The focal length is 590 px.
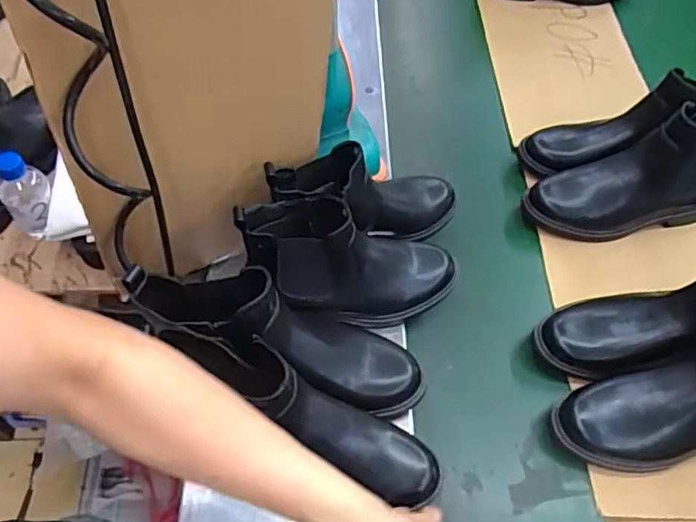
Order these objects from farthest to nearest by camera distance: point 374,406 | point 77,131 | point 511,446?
point 511,446 > point 374,406 > point 77,131

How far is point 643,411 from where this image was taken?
25.14 inches

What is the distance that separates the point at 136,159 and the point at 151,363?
0.205 m

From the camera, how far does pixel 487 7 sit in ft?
3.889

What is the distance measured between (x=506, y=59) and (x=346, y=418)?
32.15 inches

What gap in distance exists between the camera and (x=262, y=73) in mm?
535

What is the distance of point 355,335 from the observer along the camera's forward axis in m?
0.623

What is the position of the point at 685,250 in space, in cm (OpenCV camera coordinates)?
(45.9, -1.5, 81.2)

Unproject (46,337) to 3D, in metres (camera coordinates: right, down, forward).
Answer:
(-0.161, 0.040, 0.314)

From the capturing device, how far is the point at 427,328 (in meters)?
0.748

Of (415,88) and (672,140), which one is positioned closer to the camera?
(672,140)

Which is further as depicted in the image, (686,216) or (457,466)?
(686,216)

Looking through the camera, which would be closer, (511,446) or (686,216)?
(511,446)

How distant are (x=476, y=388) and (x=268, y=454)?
1.234 feet

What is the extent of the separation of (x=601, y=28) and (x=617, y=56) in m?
0.079

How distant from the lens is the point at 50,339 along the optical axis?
0.316 meters

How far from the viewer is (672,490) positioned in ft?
2.083

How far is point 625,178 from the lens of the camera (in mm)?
781

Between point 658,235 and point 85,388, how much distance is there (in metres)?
0.765

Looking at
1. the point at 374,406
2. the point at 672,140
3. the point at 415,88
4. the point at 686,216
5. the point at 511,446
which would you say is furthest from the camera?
the point at 415,88

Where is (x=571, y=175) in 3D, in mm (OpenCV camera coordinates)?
(306, -118, 815)

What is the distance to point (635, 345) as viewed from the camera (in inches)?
26.06

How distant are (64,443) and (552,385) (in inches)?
33.41
